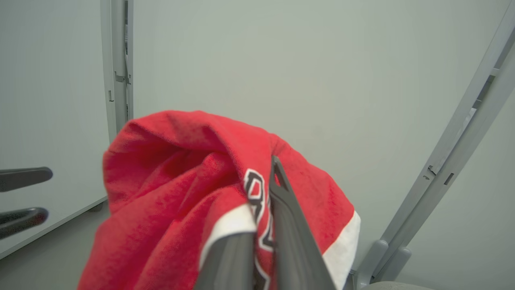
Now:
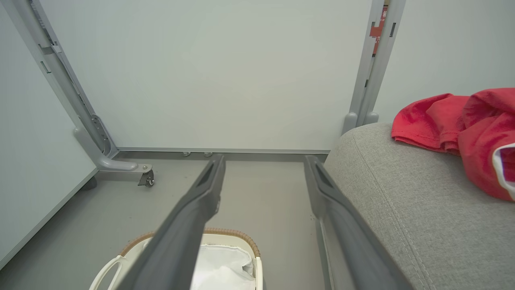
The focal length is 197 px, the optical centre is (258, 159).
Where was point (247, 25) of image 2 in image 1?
[304, 128]
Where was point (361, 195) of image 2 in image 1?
out of view
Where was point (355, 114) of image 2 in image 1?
[386, 243]
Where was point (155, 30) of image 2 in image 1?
[220, 102]
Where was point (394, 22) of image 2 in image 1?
[452, 173]
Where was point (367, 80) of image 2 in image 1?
[408, 215]
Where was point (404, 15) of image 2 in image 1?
[464, 170]
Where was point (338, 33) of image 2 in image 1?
[391, 164]
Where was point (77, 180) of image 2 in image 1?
[86, 202]
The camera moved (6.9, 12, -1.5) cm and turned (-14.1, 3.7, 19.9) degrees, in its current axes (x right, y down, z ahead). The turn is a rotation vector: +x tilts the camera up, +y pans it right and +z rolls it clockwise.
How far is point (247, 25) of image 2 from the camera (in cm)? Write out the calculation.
Match in image 1: (304, 128)
Lens distortion: small
With the camera's turn undone = (304, 128) rotated by (14.1, -3.7, -19.9) degrees = (271, 64)
Shift in y = 64 − 25 = 39 px
Pixels from centre = 64 − 159 = -95 px
Depth = (focal length × move down − pixels from centre × move ahead) ÷ shift = (197 × 12 − (-95) × (-1.5)) ÷ 39 = (2364 − 142.5) ÷ 39 = 2221.5 ÷ 39 = 57.0 cm
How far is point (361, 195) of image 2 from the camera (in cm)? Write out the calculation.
Match in image 1: out of view, so can't triangulate
Depth by eye ≈ 30.4 cm
